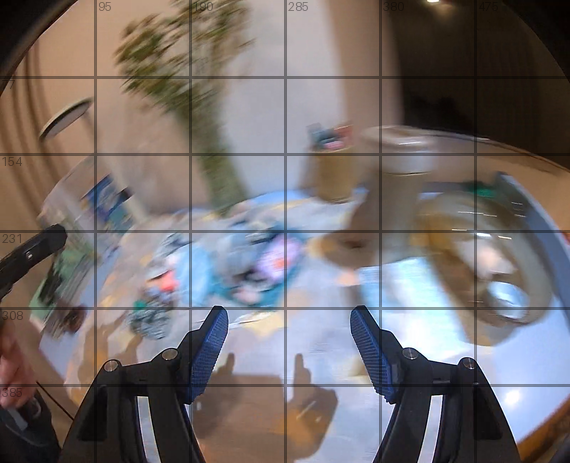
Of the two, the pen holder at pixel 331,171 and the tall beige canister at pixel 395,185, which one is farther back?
pen holder

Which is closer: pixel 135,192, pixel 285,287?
pixel 285,287

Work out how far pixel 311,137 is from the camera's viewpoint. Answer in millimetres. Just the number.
433

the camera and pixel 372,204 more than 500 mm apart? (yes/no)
no

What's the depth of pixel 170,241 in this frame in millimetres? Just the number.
397

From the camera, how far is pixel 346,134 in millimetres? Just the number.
390

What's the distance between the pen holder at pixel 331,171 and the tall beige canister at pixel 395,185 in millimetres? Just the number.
230

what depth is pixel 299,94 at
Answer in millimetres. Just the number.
366

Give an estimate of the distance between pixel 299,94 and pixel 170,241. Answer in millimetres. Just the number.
399

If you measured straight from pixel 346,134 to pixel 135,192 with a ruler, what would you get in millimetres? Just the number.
642

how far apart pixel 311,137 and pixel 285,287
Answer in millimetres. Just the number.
327

